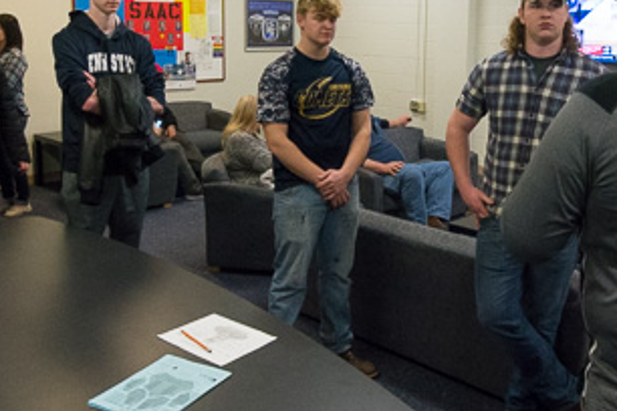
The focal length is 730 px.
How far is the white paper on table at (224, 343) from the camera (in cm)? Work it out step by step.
Endpoints: (158, 334), (276, 338)
Real span ≈ 26.6 cm
Apparent span = √((276 − 158)² + (338 − 334)²) = 118 px
Distance from the camera = focal length × real span ÷ apparent span = 730 × 26.6 ÷ 118 = 164.6 cm
